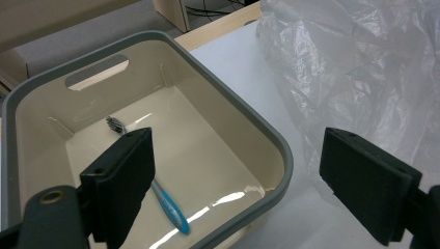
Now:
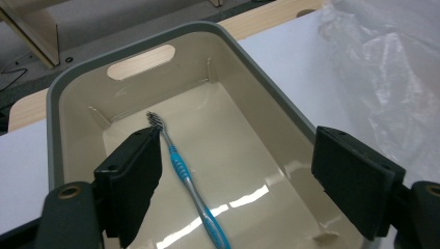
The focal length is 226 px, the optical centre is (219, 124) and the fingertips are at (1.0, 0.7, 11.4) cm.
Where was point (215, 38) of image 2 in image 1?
[163, 45]
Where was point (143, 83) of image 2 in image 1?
[102, 92]
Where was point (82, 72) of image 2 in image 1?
[39, 84]
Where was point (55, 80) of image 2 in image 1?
[11, 93]
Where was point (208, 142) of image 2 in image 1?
[166, 138]
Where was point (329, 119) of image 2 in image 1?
[272, 110]
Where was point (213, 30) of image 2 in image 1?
[160, 38]
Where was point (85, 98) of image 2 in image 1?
[44, 109]
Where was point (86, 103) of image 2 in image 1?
[46, 114]
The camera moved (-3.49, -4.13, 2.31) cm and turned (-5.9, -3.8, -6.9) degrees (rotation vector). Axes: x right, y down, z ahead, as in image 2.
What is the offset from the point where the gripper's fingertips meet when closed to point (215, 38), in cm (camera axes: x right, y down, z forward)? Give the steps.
Same point in image 1: (163, 45)
Lens distortion: small
With the camera's turn undone = (163, 45) rotated by (5.9, 3.8, 6.9) degrees = (188, 14)
Shift in x = 188 − 215 = -27 px
Pixels from centre = 188 − 219 = -31 px
Depth = (focal length × move right − pixels from centre × move ahead) / shift = (226 × (-3.49) − (-31) × 2.31) / (-27) = (-788.74 − (-71.61)) / (-27) = -717.13 / (-27) = 26.6 cm
Right of the camera = (x − centre x) × depth / focal length = (215 − 219) × 26.6 / 226 = -0.5 cm
Down from the camera = (y − centre y) × depth / focal length = (38 − 124) × 26.6 / 226 = -10.1 cm
Offset = (right, down, depth) − fingertips = (-0.5, -10.1, 26.6) − (1.0, 0.7, 11.4) = (-1.5, -10.8, 15.2) cm
Between the fingers? no
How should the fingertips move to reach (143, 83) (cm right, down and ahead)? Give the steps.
Same point in image 1: (102, 92)
Lens distortion: small
With the camera's turn undone = (102, 92) rotated by (5.9, 3.8, 6.9) degrees = (124, 56)
Shift in y = 56 − 83 = -27 px
Pixels from centre = 56 − 124 = -68 px
Depth = (focal length × move down − pixels from centre × move ahead) / shift = (226 × (-4.13) − (-68) × 2.31) / (-27) = (-933.38 − (-157.08)) / (-27) = -776.3 / (-27) = 28.8 cm
Right of the camera = (x − centre x) × depth / focal length = (143 − 219) × 28.8 / 226 = -9.7 cm
Down from the camera = (y − centre y) × depth / focal length = (83 − 124) × 28.8 / 226 = -5.2 cm
Offset = (right, down, depth) − fingertips = (-9.7, -5.2, 28.8) − (1.0, 0.7, 11.4) = (-10.7, -5.9, 17.4) cm
Between the fingers? no
